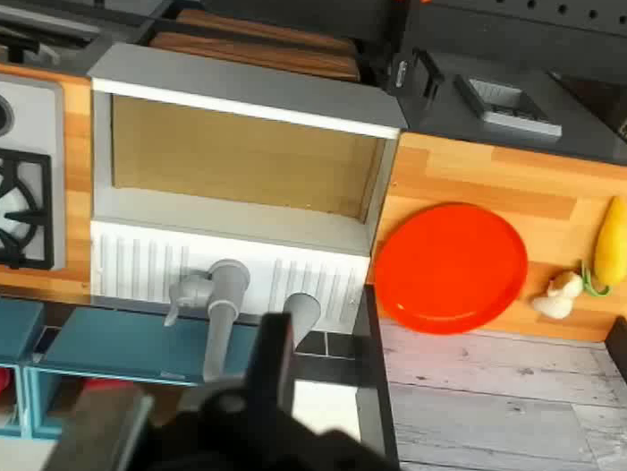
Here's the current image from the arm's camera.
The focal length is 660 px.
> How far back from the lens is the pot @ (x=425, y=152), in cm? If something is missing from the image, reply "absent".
absent
